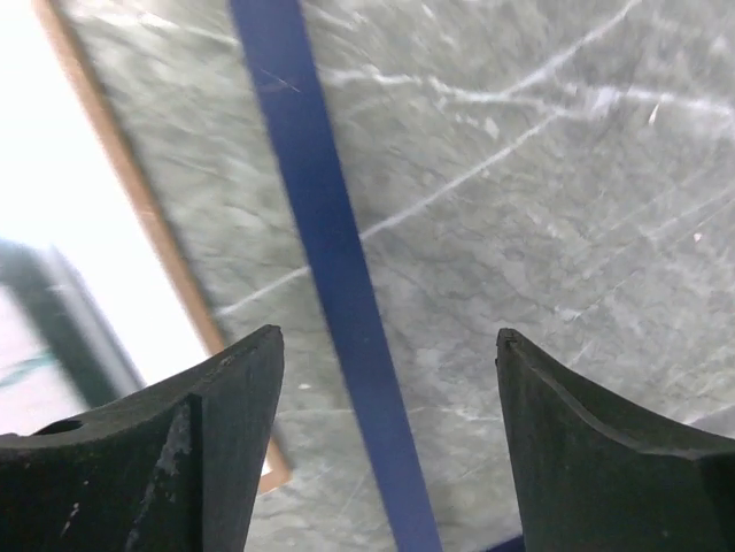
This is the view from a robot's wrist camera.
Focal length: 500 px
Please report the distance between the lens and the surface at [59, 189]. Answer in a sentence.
The depth is 16.9 centimeters.
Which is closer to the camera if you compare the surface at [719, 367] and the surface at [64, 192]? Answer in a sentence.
The surface at [64, 192] is nearer.
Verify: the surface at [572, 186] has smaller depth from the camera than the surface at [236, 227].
no
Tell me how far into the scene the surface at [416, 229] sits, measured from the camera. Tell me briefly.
21.0 centimeters or so.
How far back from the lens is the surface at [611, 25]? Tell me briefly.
Depth: 20.2 centimeters.
